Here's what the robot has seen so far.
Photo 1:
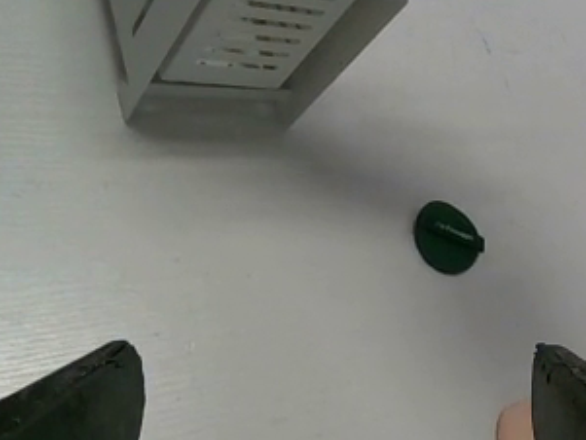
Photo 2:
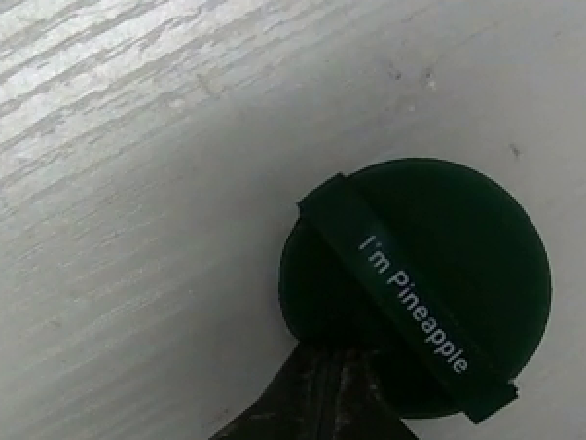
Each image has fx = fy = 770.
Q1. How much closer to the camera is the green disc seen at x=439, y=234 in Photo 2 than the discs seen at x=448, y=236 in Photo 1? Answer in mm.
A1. 372 mm.

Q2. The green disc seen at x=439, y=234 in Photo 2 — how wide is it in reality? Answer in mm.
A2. 51 mm.

